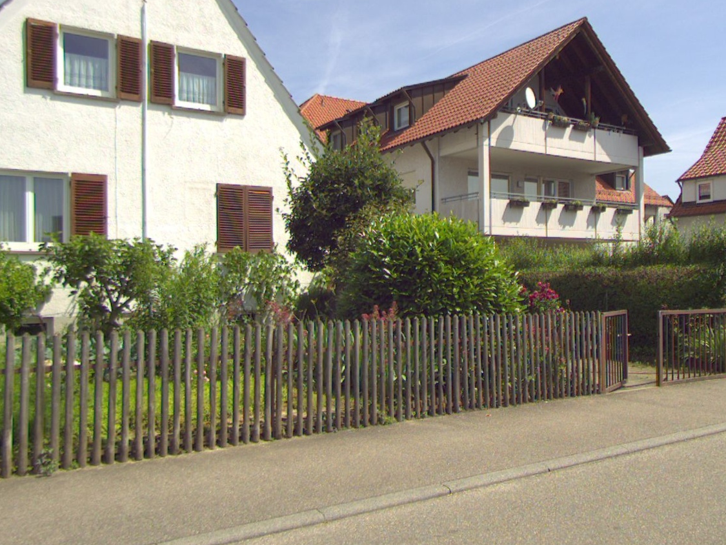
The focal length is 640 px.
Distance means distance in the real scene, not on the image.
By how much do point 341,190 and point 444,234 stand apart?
160 inches

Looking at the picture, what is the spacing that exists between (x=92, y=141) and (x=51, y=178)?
1.03 metres

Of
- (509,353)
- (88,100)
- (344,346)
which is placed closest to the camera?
(344,346)

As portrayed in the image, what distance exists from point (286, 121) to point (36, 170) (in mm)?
5162

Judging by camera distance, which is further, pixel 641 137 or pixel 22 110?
pixel 641 137

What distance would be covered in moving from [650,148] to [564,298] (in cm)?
1413

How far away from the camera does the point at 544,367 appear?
755cm

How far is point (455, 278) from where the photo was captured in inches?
299

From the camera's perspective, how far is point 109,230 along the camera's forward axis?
12.5 metres

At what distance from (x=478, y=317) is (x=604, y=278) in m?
6.76

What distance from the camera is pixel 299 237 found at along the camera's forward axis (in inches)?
474

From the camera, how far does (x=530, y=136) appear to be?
21.0 m

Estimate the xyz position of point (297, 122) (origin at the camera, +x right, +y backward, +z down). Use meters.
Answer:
(-1.48, -14.56, -3.30)

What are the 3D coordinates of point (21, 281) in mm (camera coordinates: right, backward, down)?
(-5416, -10296, 146)

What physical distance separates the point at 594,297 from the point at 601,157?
1139 cm

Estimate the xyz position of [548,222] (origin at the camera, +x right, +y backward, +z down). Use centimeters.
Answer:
(633, -2141, -164)

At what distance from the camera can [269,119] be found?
14.2m

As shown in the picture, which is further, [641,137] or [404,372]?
[641,137]

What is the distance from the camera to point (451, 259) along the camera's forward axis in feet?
25.5

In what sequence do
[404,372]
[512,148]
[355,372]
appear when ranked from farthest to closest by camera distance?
[512,148]
[355,372]
[404,372]

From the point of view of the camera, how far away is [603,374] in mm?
9615

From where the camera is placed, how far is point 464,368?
6.97 metres

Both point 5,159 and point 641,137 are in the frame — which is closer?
point 5,159
